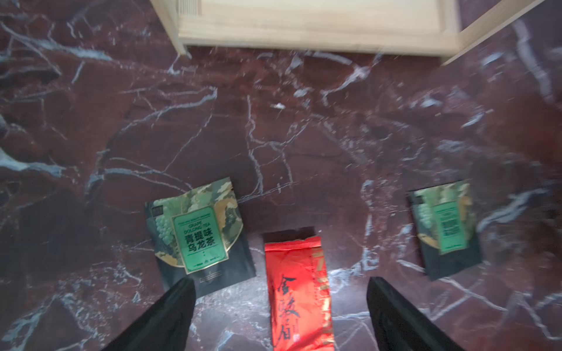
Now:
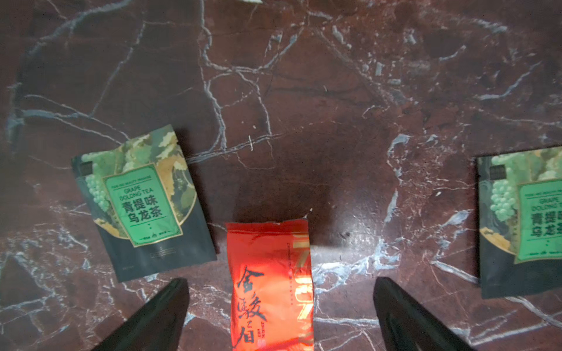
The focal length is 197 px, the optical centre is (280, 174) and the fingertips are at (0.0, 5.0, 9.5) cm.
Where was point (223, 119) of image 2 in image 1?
[261, 173]
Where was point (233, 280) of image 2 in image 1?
[273, 288]
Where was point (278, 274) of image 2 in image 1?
[305, 277]
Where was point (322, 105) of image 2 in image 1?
[322, 164]
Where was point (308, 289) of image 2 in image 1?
[327, 286]
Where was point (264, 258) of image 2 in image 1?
[295, 266]
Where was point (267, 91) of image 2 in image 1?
[289, 156]
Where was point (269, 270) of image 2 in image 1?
[299, 275]
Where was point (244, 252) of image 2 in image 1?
[280, 264]
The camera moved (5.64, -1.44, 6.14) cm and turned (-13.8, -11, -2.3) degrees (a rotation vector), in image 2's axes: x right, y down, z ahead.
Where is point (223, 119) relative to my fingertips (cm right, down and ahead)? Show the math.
Match in image 1: (261, 173)
Lens distortion: small
Corrected for the turn = (261, 173) rotated by (13.8, 11, 2.3) degrees = (300, 124)
Disparity in x = 300 - 223 = 77 px
Pixels from centre = 300 - 280 = 20 px
Depth = (focal length * move right - pixels from centre * move ahead) / disparity = (197 * 5.64 - 20 * 6.14) / 77 = (1111.08 - 122.8) / 77 = 988.28 / 77 = 12.8 cm
Right of the camera ~ -3.7 cm
Down from the camera ~ -3.4 cm
From the fingertips = (right, down, depth) - fingertips = (-3.7, -3.4, 12.8) - (0.0, 5.0, 9.5) = (-3.7, -8.4, 3.3) cm
Is that point where the fingertips would close? no
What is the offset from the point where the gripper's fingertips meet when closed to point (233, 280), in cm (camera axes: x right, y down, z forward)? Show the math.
Match in image 1: (273, 288)
Lens distortion: small
Corrected for the turn = (273, 288) rotated by (13.8, 11, 2.3) degrees = (307, 232)
Disparity in x = 307 - 233 = 74 px
Pixels from centre = 307 - 280 = 27 px
Depth = (focal length * move right - pixels from centre * move ahead) / disparity = (197 * 5.64 - 27 * 6.14) / 74 = (1111.08 - 165.78) / 74 = 945.3 / 74 = 12.8 cm
Right of the camera ~ -3.0 cm
Down from the camera ~ 6.5 cm
From the fingertips = (right, down, depth) - fingertips = (-3.0, 6.5, 12.8) - (0.0, 5.0, 9.5) = (-3.0, 1.5, 3.3) cm
Is that point where the fingertips would close? no
